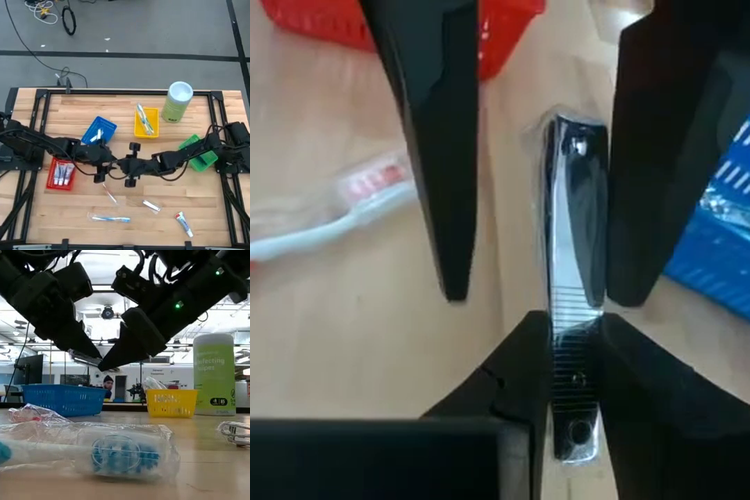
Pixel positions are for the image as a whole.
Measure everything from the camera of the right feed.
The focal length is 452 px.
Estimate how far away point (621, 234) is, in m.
0.10
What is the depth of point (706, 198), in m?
0.26
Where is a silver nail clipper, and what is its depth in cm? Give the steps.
Position in the image: (574, 221)
Edge pixels: (571, 463), (576, 121)
Span in the image = sqrt((576 - 571)^2 + (463 - 121)^2) = 342 px
Physical span: about 7.6 cm
Depth = focal length * physical span / span in the image = 452 * 7.6 / 342 = 10.0 cm
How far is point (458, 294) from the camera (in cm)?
8.9
